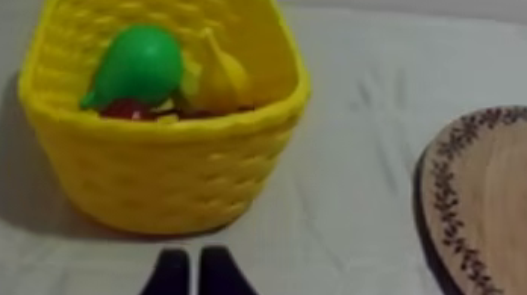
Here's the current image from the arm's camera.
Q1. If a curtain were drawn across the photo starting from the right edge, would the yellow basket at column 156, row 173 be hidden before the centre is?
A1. no

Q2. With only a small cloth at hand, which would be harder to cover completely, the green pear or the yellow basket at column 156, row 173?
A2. the yellow basket

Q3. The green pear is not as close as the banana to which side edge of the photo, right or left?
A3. right

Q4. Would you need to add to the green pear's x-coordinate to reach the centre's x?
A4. yes

